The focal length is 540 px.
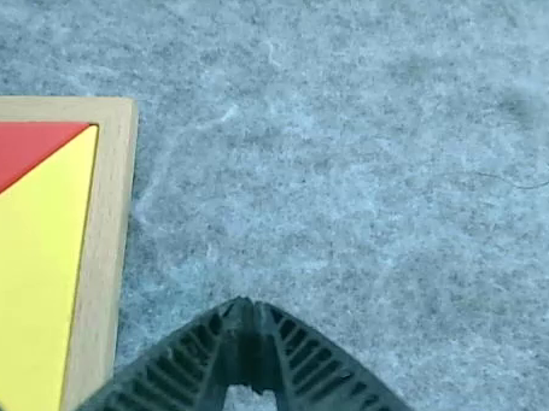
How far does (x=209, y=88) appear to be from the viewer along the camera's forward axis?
183mm

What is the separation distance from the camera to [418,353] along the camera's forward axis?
0.495ft

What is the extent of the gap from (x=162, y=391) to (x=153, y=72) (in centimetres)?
12.3

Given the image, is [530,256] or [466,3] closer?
[530,256]

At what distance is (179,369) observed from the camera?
0.10m

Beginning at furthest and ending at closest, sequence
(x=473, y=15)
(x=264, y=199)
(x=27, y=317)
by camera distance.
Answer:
(x=473, y=15) → (x=264, y=199) → (x=27, y=317)

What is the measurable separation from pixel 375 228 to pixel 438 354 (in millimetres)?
40

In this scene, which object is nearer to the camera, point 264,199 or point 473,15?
point 264,199

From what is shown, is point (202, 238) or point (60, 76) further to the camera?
point (60, 76)

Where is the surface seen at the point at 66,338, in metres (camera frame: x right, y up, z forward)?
(-0.054, -0.035, 0.144)

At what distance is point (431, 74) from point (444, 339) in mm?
90

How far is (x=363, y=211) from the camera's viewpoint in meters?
0.17

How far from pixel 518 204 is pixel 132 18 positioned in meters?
0.14

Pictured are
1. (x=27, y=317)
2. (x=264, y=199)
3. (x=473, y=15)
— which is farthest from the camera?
(x=473, y=15)

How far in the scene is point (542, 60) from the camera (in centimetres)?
19.0

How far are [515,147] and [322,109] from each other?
64 mm

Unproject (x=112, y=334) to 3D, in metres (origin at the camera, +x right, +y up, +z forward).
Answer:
(-0.043, -0.035, 0.147)

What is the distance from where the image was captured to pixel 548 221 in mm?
166

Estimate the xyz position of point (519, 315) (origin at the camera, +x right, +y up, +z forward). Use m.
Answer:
(0.070, -0.032, 0.155)

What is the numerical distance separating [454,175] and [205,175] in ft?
0.26

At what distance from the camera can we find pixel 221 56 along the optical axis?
7.44 inches

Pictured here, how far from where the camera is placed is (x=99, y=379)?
0.14 metres

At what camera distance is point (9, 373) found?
0.460ft
